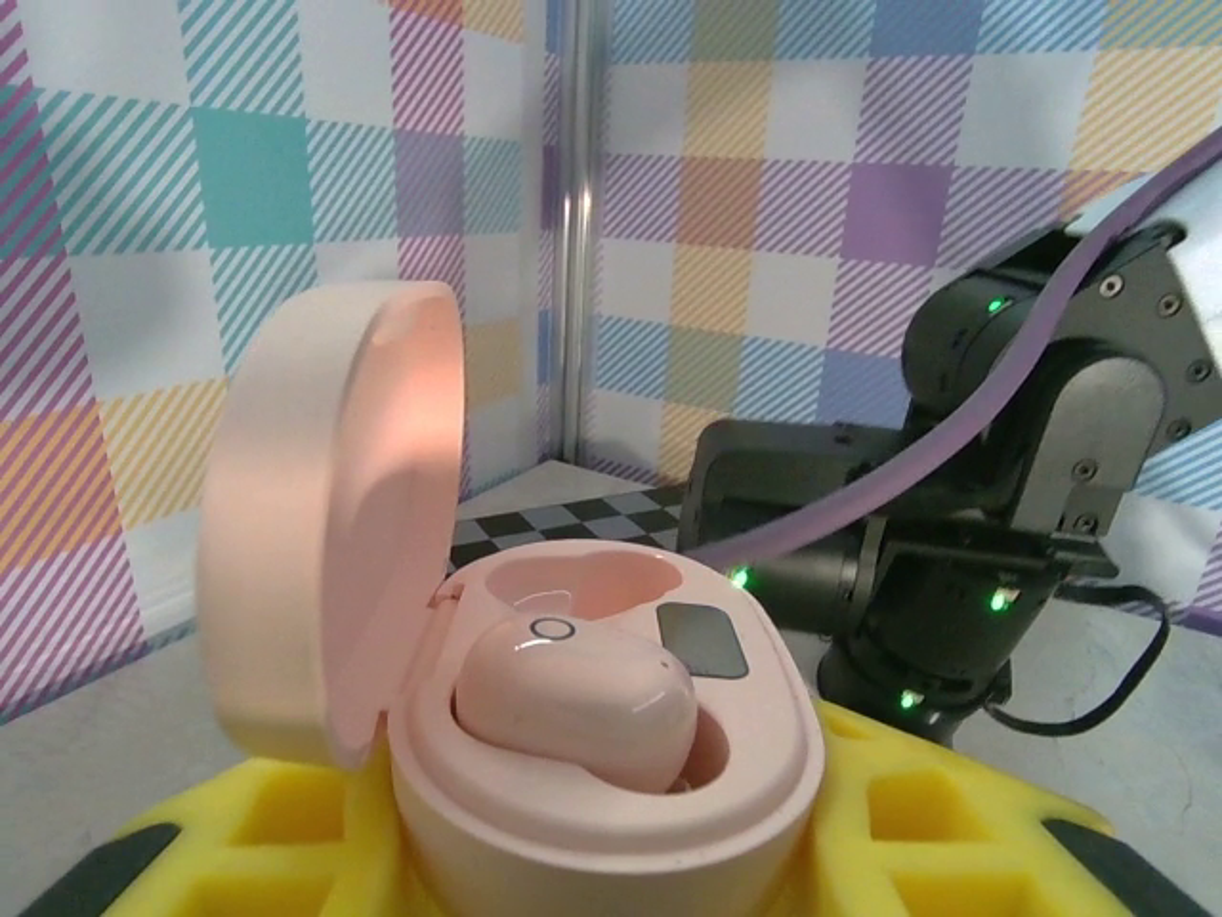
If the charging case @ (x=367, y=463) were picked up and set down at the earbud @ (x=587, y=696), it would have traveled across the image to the right.
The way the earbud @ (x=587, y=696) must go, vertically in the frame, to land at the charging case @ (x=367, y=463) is up.
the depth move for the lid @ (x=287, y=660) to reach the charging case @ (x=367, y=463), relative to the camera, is farther
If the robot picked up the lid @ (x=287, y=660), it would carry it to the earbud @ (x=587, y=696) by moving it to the right in the frame.
